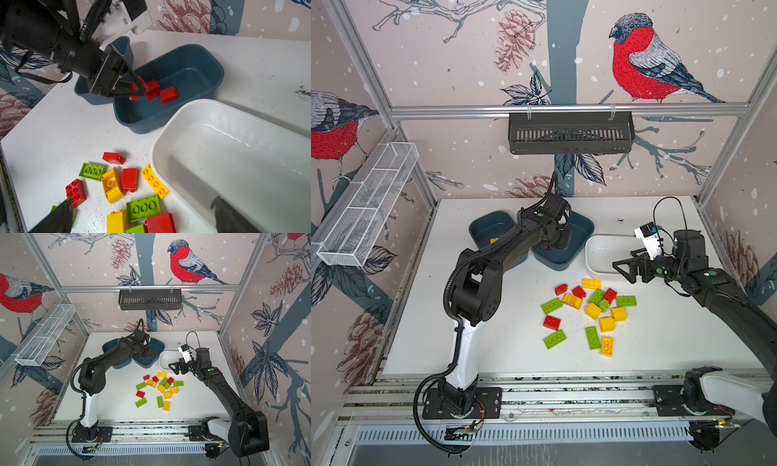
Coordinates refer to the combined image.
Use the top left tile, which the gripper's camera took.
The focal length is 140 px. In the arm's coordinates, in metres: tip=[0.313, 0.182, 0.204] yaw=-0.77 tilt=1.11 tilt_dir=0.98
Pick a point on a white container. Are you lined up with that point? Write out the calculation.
White container: at (250, 175)
Where the gripper would land if lowered straight down: (181, 220)
Error right in the image ≈ 0.123 m
Error up in the image ≈ 0.055 m
Image right, in the arm's axes = (cos(yaw), sin(yaw)) = (cos(-0.77), sin(-0.77)) = (0.718, -0.696)
Image up, in the arm's axes = (-sin(yaw), cos(yaw)) = (0.696, 0.718)
Move = error right × image right + error up × image up = 0.123 × (0.718, -0.696) + 0.055 × (0.696, 0.718) = (0.127, -0.046) m
Target = tip + move = (0.313, 0.182) + (0.127, -0.046) = (0.440, 0.136) m
Distance to move = √(0.127² + (-0.046)²) = 0.135 m
Lined up (within 0.02 m)? 0.135 ≥ 0.02, so no
